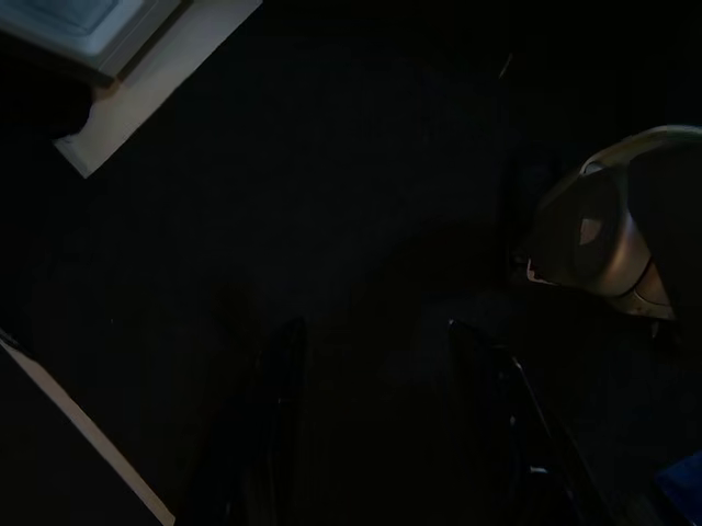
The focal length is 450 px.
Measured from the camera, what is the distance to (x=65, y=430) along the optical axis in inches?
23.60

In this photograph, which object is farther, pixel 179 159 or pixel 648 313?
pixel 179 159

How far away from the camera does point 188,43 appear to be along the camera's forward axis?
1.876 ft

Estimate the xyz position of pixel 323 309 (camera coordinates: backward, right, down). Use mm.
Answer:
(-595, -42, 63)

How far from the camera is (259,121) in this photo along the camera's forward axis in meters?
0.586

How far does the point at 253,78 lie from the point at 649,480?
70.9cm

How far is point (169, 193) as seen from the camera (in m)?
0.603

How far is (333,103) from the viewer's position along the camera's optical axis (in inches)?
22.54

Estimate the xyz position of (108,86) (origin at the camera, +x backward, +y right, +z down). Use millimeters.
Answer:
(-550, -305, -218)

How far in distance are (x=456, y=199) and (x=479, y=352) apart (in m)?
0.492

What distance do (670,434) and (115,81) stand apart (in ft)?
2.709

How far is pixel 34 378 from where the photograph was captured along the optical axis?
0.596 metres

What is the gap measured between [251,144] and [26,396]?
454 mm

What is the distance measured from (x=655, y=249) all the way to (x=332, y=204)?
0.436 m

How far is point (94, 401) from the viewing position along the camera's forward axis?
59.9cm

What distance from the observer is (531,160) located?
0.544 m

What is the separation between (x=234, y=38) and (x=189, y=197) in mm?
215

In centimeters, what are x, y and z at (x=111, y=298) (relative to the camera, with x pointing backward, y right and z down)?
(-60.5, -33.1, 5.0)

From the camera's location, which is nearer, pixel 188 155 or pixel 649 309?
pixel 649 309

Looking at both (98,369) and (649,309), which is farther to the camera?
(98,369)

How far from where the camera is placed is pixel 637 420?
53.9 centimetres
